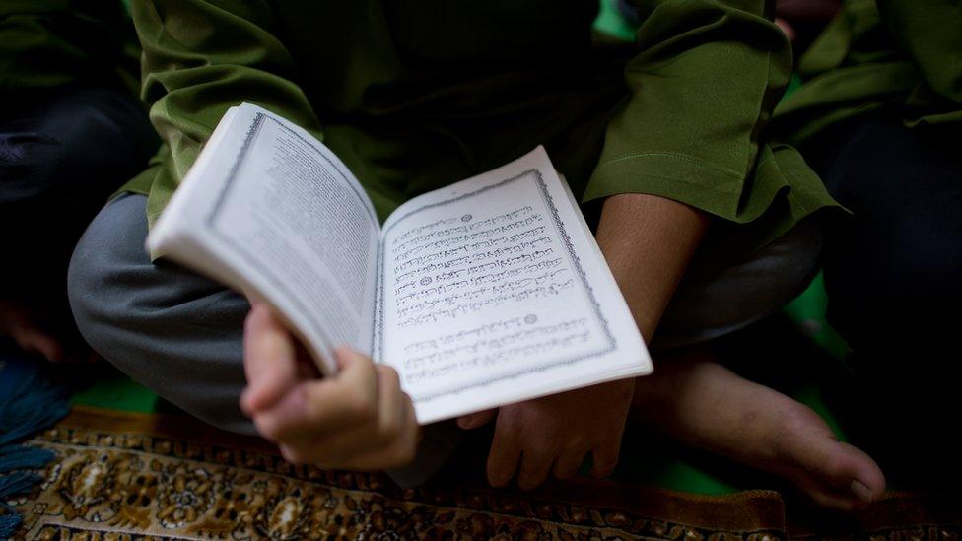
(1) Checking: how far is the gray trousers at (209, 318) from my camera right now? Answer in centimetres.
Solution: 39.2 cm
